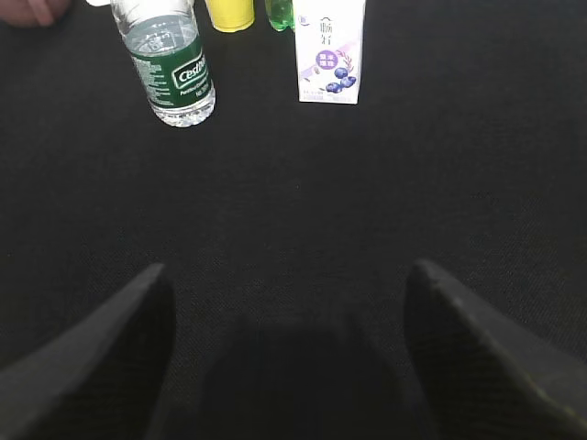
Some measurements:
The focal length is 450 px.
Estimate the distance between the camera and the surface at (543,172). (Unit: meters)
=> Close to 0.320 m.
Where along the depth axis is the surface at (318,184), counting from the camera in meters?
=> 0.326 m.
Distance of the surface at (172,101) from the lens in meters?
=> About 0.342 m.
